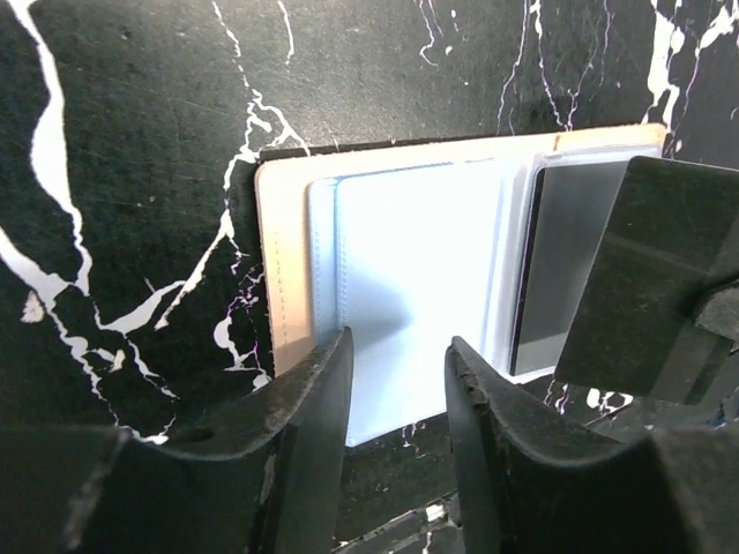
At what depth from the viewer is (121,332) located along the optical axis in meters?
0.132

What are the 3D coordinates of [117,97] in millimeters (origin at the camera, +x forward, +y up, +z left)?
(111, 39, 54)

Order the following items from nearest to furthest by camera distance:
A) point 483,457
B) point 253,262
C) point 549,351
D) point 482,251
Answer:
1. point 483,457
2. point 253,262
3. point 482,251
4. point 549,351

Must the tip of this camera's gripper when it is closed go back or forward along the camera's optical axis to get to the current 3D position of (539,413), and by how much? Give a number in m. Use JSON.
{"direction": "back", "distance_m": 0.065}

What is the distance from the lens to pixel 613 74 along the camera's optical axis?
169mm

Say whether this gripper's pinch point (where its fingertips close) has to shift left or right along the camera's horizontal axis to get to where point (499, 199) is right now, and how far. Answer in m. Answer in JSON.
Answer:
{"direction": "right", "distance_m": 0.034}

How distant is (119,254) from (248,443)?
7.6 cm

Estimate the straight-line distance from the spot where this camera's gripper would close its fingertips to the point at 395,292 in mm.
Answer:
16

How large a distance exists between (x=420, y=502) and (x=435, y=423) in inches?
1.80

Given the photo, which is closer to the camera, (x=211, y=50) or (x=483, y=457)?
(x=483, y=457)

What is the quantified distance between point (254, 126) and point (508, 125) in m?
0.081

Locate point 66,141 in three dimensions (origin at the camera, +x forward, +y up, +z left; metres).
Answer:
(0.111, 0.029, 0.065)

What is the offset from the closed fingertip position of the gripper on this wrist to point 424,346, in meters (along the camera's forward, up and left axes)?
(0.021, -0.005, -0.011)

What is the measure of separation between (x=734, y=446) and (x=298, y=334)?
127mm

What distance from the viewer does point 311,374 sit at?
0.107 meters

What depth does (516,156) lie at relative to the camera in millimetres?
158

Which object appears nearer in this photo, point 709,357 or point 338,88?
point 338,88

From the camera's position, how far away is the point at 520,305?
183 mm

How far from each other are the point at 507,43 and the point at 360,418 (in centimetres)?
12.8

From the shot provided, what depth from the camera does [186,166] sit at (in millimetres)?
123

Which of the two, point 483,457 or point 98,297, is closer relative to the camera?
point 483,457

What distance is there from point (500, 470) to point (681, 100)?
188mm

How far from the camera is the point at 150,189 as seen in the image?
12.2 centimetres

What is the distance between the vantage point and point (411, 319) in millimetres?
163

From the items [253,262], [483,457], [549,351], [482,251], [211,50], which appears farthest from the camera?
[549,351]

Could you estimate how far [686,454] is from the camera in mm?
31

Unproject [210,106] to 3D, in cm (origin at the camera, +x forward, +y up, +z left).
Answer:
(12.0, 4.0, 3.7)
